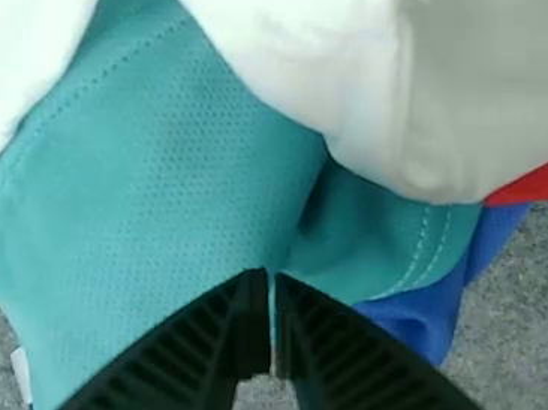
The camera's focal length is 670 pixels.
Query: The surface at (160, 98) vs the surface at (17, 386), which is nearer the lens?
A) the surface at (160, 98)
B) the surface at (17, 386)
Result: A
Query: distance the surface at (216, 78) and the surface at (360, 276)
A) 5.1 cm
B) 2.5 cm
C) 10.1 cm
Result: A
Query: Any idea how far the surface at (17, 386) is from the surface at (160, 98)?
A) 65.1 cm
B) 18.3 cm
C) 34.5 cm
Result: B
Query: How far away does the surface at (216, 78) sit from the point where this was shot?
A) 12.5 cm
B) 7.1 cm
Result: A
Query: How far is the surface at (360, 276) from where the picture was taken?
A) 14.2 cm
B) 20.0 cm
Result: A
Query: How far away does the surface at (147, 0) sit from the point where this was shot?
A) 6.0 cm
B) 12.2 cm
C) 24.8 cm
Result: B
Query: So how far away from us is the surface at (384, 132) in this picture?
A) 10.5 cm
B) 16.9 cm
C) 27.3 cm
Result: A
Query: From where this photo was taken, how far away is the surface at (202, 44)?
A) 12.4 cm
B) 26.5 cm
Result: A
